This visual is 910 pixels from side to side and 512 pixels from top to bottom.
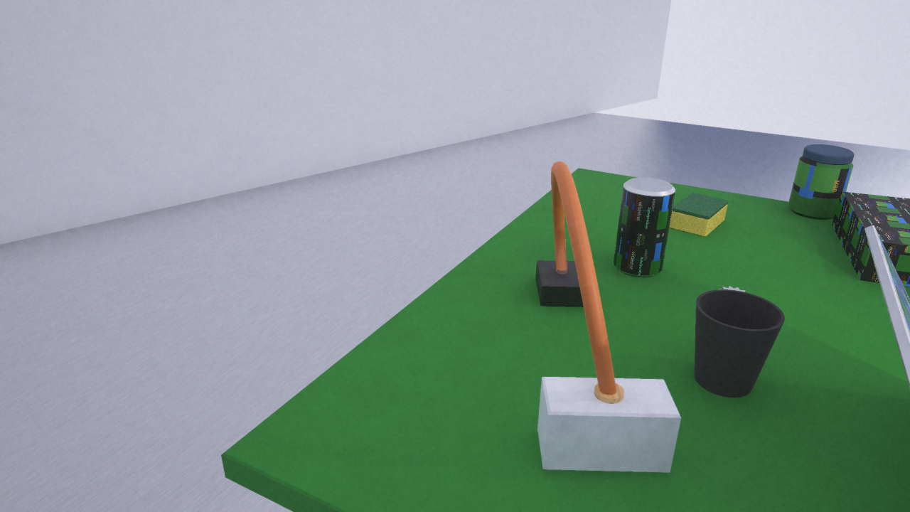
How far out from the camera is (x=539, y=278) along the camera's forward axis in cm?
80.2

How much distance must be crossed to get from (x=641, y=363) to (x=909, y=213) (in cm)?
54.7

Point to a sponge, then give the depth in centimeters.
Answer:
(698, 214), 97.5 centimeters

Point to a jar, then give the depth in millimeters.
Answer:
(820, 180), 1023 millimeters

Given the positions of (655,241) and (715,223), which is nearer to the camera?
(655,241)

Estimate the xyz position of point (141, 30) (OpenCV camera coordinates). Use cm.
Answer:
(-145.3, -104.7, 294.6)

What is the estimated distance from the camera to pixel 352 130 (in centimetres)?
387.5

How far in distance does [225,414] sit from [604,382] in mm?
1560

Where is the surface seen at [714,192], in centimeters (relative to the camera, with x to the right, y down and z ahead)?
(47.8, -11.7, 117.0)

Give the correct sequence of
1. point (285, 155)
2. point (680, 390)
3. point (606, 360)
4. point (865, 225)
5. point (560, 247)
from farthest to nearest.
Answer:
point (285, 155)
point (865, 225)
point (560, 247)
point (680, 390)
point (606, 360)

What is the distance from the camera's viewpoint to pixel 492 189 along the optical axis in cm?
358.9

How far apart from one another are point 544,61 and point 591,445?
459.2 cm

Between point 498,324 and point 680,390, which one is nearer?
point 680,390

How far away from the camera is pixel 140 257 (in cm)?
274.8

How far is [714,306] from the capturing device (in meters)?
0.65

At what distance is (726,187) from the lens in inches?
144.03

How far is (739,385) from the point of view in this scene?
616mm

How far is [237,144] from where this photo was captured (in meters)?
3.43

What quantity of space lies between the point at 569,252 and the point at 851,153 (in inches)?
19.70
